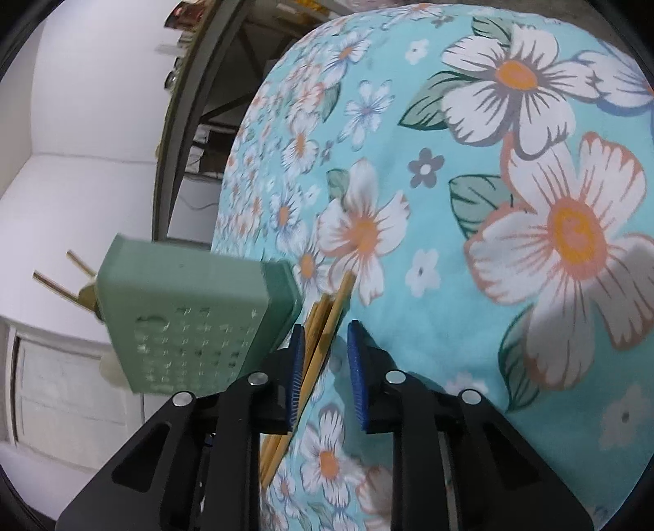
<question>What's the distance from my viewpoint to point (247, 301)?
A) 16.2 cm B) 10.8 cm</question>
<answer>A</answer>
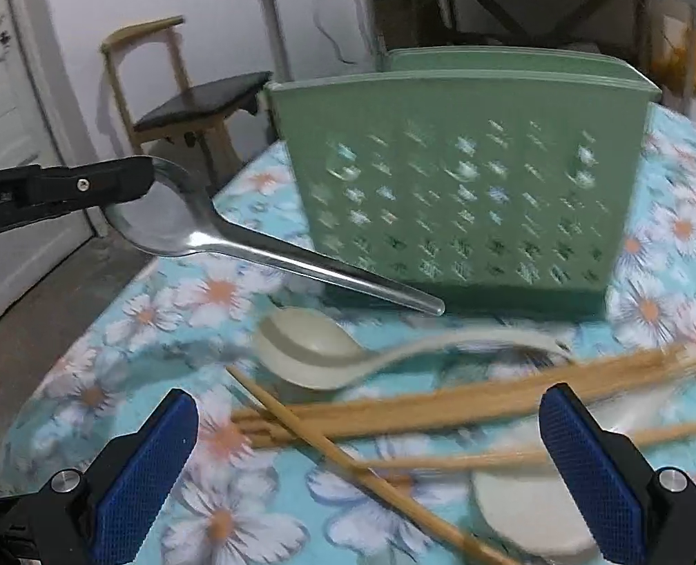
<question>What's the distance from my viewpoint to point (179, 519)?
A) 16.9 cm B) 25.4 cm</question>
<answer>A</answer>
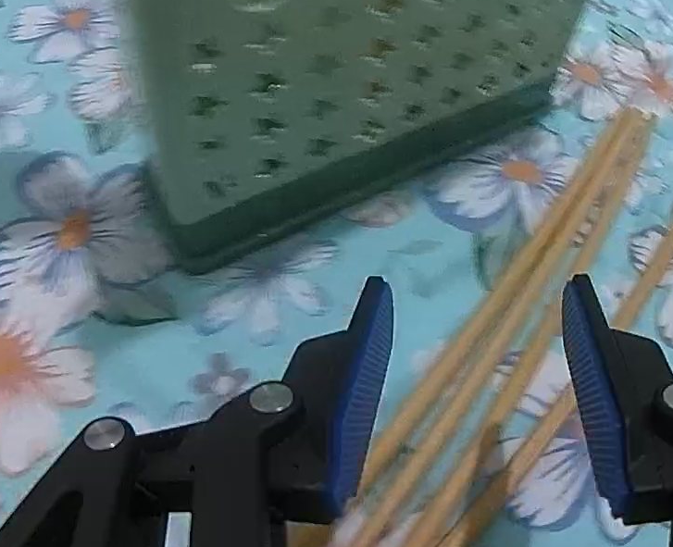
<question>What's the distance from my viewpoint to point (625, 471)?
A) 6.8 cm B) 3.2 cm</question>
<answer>A</answer>
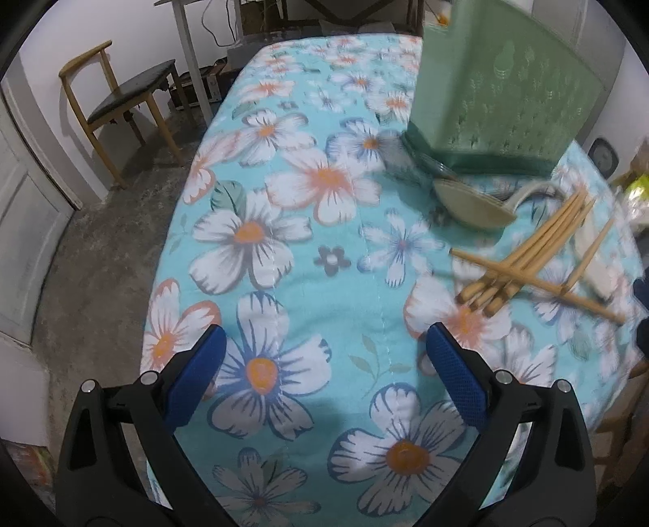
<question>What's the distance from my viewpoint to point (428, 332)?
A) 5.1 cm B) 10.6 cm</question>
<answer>B</answer>
